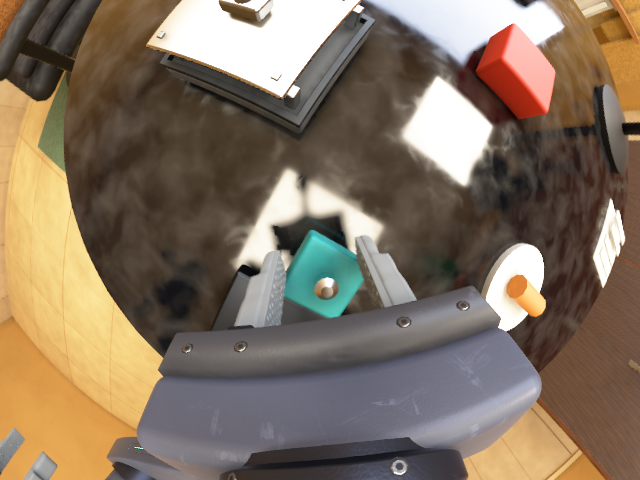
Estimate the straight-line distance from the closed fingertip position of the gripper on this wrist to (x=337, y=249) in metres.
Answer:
0.013

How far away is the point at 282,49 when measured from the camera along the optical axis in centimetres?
12.4

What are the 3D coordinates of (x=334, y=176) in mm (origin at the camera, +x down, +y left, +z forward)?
(-53, -12, 201)

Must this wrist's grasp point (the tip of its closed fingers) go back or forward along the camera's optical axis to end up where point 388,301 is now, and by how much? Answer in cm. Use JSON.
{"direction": "back", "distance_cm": 6.8}

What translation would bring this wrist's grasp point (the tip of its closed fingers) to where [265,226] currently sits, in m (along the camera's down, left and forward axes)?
(-0.022, 0.046, 0.042)

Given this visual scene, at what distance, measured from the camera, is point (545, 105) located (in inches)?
5.75

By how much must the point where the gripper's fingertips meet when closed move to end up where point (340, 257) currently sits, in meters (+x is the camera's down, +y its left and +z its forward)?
(0.001, -0.014, 0.003)

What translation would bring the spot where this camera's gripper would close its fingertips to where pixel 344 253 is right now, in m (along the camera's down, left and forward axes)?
(-0.002, -0.017, 0.004)

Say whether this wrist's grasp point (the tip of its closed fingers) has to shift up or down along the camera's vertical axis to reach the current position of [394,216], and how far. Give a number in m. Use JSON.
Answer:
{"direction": "up", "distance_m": 0.032}

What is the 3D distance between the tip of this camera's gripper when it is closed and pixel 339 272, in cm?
1.9

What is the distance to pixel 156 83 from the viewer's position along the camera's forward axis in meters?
0.166

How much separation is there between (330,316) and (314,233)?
63mm

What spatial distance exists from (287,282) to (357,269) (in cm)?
5.0

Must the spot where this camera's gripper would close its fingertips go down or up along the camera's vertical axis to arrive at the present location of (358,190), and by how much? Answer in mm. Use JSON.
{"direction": "up", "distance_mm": 53}

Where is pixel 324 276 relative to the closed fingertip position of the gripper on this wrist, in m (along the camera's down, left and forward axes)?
(0.013, -0.003, -0.004)

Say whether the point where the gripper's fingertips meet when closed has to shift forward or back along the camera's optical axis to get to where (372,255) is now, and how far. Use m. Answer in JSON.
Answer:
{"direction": "back", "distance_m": 0.033}

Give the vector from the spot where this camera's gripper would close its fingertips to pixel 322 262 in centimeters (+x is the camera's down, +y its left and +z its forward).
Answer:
(0.4, -0.2, 0.2)

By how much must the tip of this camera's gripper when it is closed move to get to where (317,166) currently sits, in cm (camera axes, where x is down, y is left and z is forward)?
(-7.2, 0.2, 3.4)

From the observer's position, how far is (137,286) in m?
0.209

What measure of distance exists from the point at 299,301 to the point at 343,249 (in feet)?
0.161
